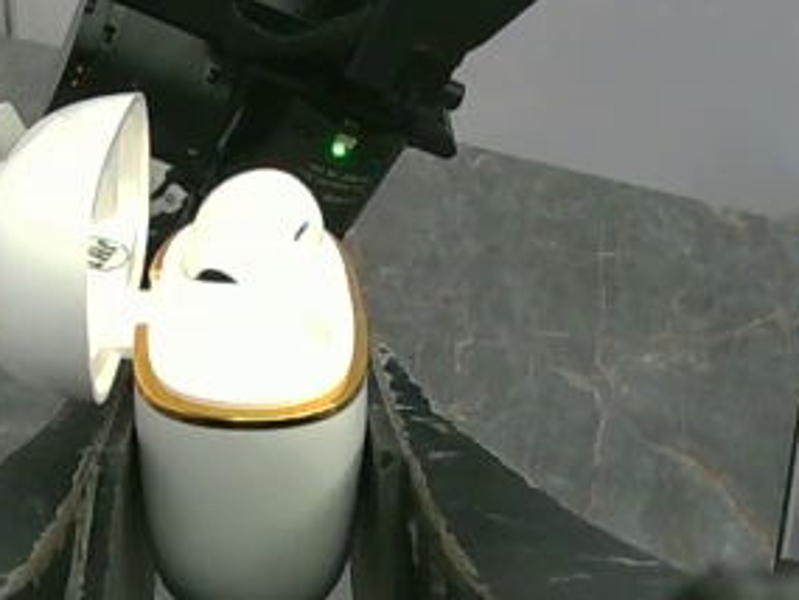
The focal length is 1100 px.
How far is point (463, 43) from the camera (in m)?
0.336
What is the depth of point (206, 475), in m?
0.098
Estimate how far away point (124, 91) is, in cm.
34.8
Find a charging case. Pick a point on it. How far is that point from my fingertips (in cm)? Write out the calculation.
Where the fingertips would meet: pixel (258, 361), depth ≈ 14.9 cm
Charging case: pixel (245, 332), depth ≈ 10.7 cm
Ahead = object depth − fingertip depth = 10.7 − 14.9 = -4.2 cm
Right of the fingertips ≈ -0.1 cm
Down from the fingertips ≈ -0.8 cm
Straight-line distance = √(ahead² + right² + down²) = √((-4.2)² + (-0.1)² + (-0.8)²) = 4.3 cm
